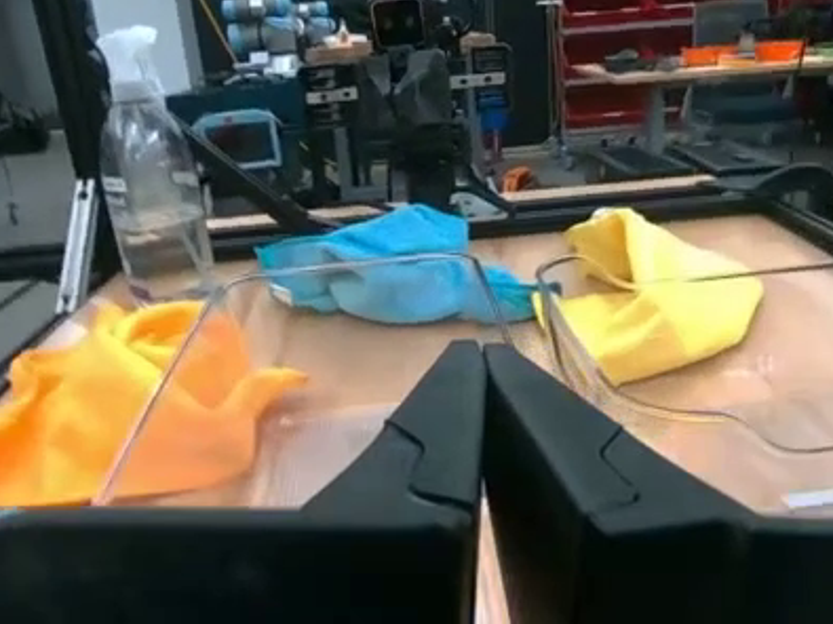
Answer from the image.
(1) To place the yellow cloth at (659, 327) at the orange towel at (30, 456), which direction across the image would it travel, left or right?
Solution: Left
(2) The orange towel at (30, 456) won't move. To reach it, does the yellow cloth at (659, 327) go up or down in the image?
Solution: Down
